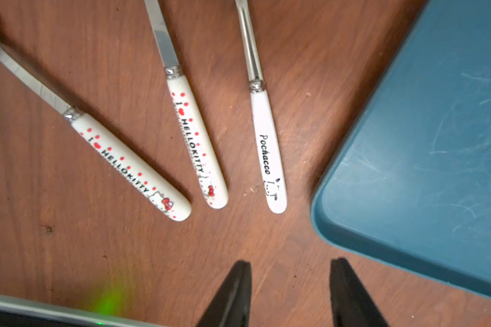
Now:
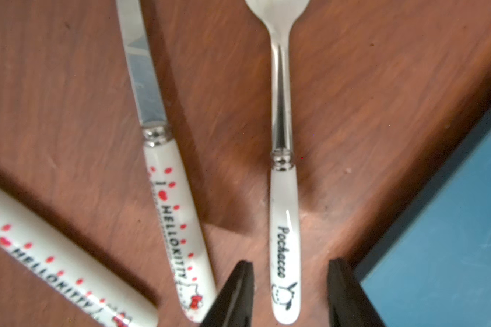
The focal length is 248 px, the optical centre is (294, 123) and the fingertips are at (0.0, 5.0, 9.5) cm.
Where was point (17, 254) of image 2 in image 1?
[104, 154]
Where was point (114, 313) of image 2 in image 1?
[162, 198]
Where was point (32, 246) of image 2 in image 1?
[112, 150]
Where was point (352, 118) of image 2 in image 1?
[304, 54]
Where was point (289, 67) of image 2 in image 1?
[251, 21]
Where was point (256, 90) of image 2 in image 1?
[233, 39]
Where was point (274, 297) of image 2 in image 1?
[266, 191]
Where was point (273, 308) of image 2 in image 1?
[266, 200]
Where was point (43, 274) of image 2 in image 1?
[119, 168]
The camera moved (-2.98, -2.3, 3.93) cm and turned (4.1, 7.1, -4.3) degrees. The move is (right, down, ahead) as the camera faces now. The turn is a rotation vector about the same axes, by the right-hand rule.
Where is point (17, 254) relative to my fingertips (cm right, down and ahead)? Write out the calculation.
Same point in image 1: (104, 154)
Lens distortion: small
With the camera's turn undone = (104, 154) rotated by (-4.1, -7.1, 4.3) degrees = (45, 159)
Parallax in y = 159 - 254 = -95 px
Pixels from centre = 159 - 123 = 36 px
Depth = (focal length * move down - pixels from centre * move ahead) / parallax = (248 * (-2.3) - 36 * 3.93) / (-95) = (-570.4 - 141.48) / (-95) = -711.88 / (-95) = 7.5 cm
Right of the camera: about -8.4 cm
Down from the camera: about 3.7 cm
Offset = (right, down, depth) - fingertips = (-8.4, 3.7, 7.5) - (0.0, 5.0, 9.5) = (-8.4, -1.3, -2.0) cm
Would closing now pinch that exact spot? no
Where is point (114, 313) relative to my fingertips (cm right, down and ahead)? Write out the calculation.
Same point in image 1: (162, 198)
Lens distortion: small
With the camera's turn undone = (162, 198) rotated by (-4.1, -7.1, 4.3) degrees = (109, 212)
Parallax in y = 212 - 313 = -101 px
Pixels from centre = 212 - 123 = 89 px
Depth = (focal length * move down - pixels from centre * move ahead) / parallax = (248 * (-2.3) - 89 * 3.93) / (-101) = (-570.4 - 349.77) / (-101) = -920.17 / (-101) = 9.1 cm
Right of the camera: about -6.6 cm
Down from the camera: about 6.6 cm
Offset = (right, down, depth) - fingertips = (-6.6, 6.6, 9.1) - (0.0, 5.0, 9.5) = (-6.6, 1.6, -0.4) cm
Would closing now pinch that exact spot? no
